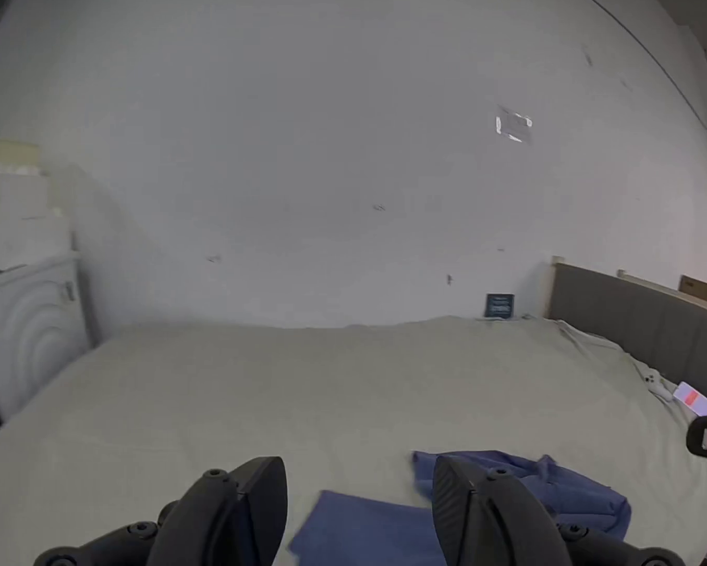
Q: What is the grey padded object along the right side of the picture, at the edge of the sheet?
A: It is the headboard of the bed.
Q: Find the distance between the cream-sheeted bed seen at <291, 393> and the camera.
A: 62.5 cm
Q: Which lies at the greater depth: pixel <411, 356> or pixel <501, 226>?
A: Pixel <501, 226>
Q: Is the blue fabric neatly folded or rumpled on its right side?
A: It is rumpled and bunched up on its right side.
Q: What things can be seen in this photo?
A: A bed with a pale sheet, a blue cloth garment, two black grippers, a grey headboard, a white cabinet-like piece, a small dark box, and a plain wall are in view.
